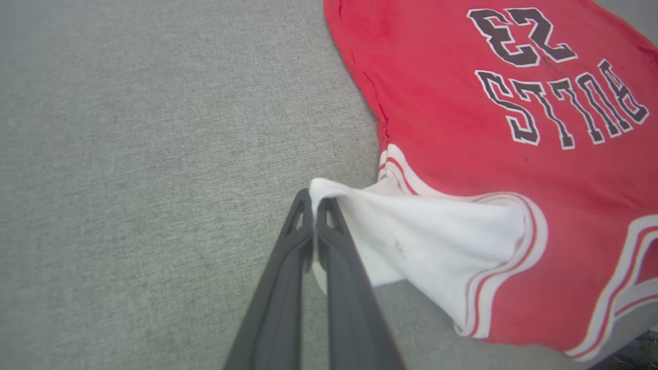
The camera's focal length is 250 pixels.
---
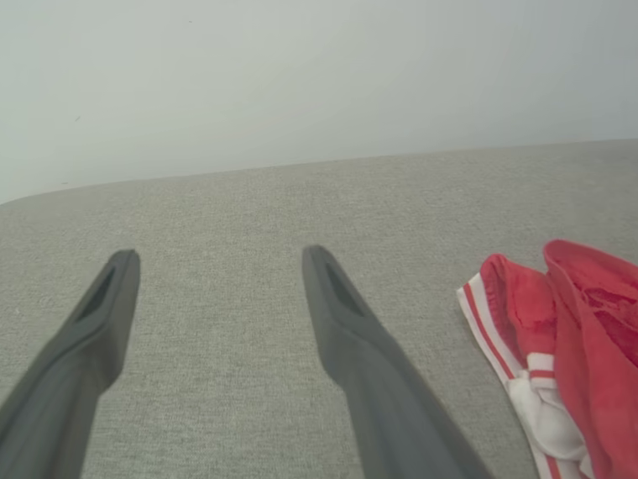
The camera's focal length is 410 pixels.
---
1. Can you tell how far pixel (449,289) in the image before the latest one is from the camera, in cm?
approx. 12.9 cm
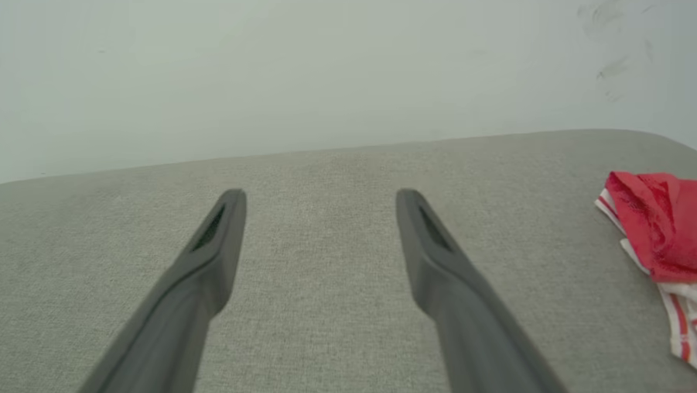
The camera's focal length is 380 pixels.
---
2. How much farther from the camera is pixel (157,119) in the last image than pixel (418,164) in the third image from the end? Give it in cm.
53.4 cm
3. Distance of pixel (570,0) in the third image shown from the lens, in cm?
approx. 55.3 cm
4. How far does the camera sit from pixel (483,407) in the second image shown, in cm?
approx. 21.8 cm
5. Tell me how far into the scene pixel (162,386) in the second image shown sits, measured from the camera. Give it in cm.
approx. 21.9 cm
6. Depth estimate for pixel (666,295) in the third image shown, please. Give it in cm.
approx. 24.5 cm
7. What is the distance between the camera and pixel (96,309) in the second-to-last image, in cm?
approx. 7.8 cm
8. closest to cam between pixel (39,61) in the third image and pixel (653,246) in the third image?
pixel (653,246) in the third image
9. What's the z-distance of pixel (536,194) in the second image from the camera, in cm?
approx. 38.4 cm
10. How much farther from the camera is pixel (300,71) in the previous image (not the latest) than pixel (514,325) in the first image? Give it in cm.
47.3 cm
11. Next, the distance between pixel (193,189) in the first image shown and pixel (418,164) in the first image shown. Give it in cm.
approx. 13.8 cm
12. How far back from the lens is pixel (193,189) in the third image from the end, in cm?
approx. 14.5 cm
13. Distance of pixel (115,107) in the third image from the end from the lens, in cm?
approx. 16.7 cm
